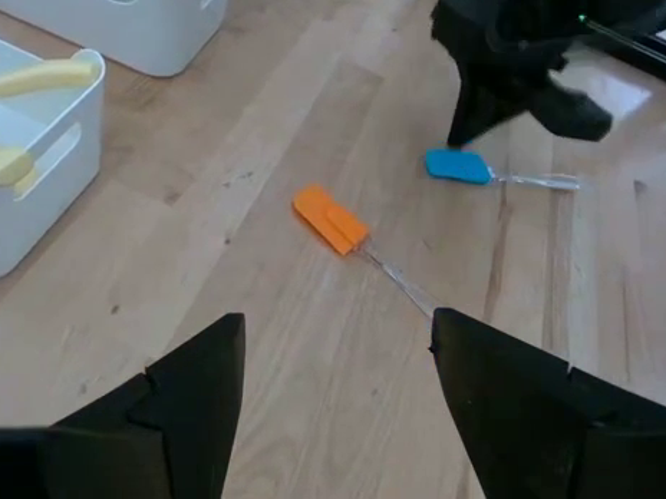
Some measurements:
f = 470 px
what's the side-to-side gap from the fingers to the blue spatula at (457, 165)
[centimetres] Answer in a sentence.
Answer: Seen from the wrist camera, the blue spatula at (457, 165) is offset from the fingertips by 13.2 cm to the right.
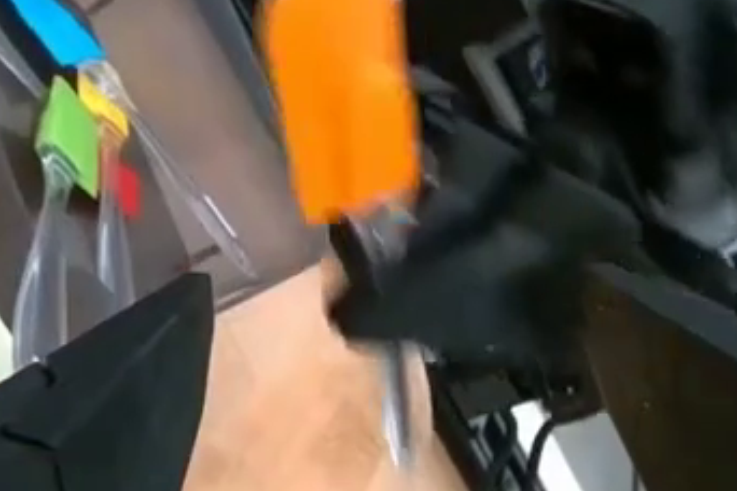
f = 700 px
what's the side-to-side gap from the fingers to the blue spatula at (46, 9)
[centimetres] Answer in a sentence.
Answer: Seen from the wrist camera, the blue spatula at (46, 9) is offset from the fingertips by 14.1 cm to the left.
